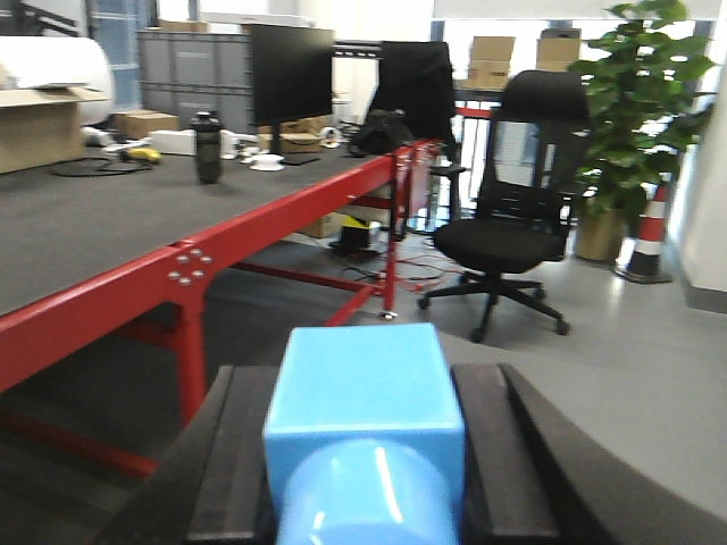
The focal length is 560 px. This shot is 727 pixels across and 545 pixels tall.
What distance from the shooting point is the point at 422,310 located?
2.518 metres

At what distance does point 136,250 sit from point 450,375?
1.099 m

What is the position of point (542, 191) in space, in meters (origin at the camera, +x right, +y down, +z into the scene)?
(0.776, -0.270, 2.430)

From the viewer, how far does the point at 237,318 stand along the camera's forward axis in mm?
2408

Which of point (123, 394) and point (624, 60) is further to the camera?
point (624, 60)

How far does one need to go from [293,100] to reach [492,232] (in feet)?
3.260

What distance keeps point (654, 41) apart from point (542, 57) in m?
0.532

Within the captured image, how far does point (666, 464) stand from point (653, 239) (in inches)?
58.59

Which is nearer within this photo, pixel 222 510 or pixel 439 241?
pixel 222 510

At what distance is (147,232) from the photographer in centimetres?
120.9

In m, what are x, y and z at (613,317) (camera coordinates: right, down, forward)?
(1.116, 0.282, 2.509)

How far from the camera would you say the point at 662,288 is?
9.174 ft

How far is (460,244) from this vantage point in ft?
7.312

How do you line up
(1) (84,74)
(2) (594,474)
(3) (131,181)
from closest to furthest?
(2) (594,474), (3) (131,181), (1) (84,74)

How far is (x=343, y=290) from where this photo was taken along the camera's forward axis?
106.21 inches

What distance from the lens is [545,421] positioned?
0.297ft

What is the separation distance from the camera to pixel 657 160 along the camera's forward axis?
2768mm

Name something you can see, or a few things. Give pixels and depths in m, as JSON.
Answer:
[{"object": "blue block", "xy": [364, 393], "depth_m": 0.090}]
